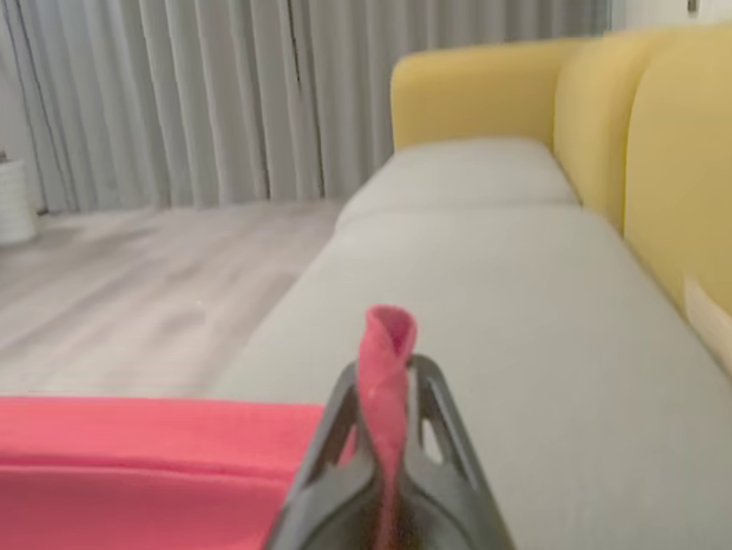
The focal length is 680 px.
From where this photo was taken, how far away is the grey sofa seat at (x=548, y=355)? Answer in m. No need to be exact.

Somewhere near 0.68 metres.

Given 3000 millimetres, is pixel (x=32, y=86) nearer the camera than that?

no

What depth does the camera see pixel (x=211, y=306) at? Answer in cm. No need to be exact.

It's roughly 210 centimetres from the lens.

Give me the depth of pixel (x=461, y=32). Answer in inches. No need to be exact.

Estimated at 134 inches.

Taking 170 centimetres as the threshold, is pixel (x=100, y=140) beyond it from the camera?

yes

